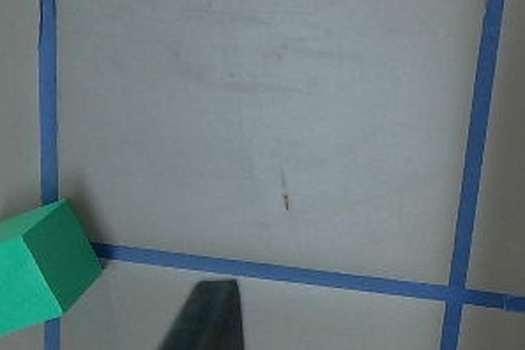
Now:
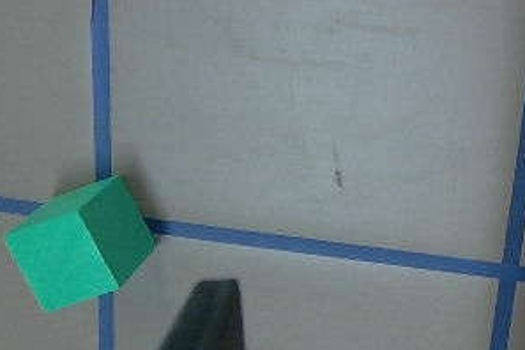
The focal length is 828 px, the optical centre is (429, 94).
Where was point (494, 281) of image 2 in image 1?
[440, 304]
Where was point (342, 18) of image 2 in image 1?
[290, 44]
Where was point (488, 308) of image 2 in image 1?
[435, 330]
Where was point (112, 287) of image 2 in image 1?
[56, 313]
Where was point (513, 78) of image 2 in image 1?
[458, 104]
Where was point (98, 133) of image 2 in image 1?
[44, 157]
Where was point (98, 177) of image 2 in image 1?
[43, 202]
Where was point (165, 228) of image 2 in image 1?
[111, 253]
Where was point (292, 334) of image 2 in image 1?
out of view
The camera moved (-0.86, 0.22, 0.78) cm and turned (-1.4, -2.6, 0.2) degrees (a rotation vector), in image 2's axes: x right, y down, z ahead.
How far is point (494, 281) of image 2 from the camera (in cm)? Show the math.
Same point in image 1: (440, 304)
Lens distortion: small
With the camera's turn undone = (440, 304) rotated by (1.4, 2.6, -0.2) degrees = (478, 283)
Parallax in x = 478 - 494 = -16 px
Pixels from centre = 478 - 429 = 49 px
Depth = (focal length * move right - pixels from centre * move ahead) / parallax = (828 * (-0.86) - 49 * 0.78) / (-16) = (-712.08 - 38.22) / (-16) = -750.3 / (-16) = 46.9 cm
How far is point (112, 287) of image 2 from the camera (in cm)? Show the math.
Same point in image 1: (56, 313)
Lens distortion: small
With the camera's turn undone = (56, 313) rotated by (1.4, 2.6, -0.2) degrees = (103, 289)
Parallax in x = 103 - 112 = -9 px, too small to triangulate
Depth ≈ 43.8 cm
